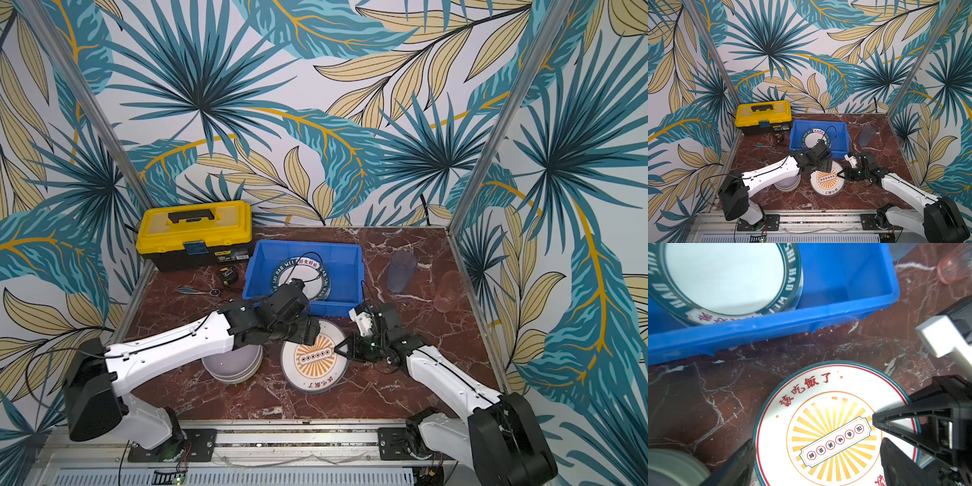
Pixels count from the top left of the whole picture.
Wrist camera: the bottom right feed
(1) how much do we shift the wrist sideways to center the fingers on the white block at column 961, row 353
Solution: Right by 12.2cm
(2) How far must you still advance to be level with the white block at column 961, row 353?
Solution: 4.5cm
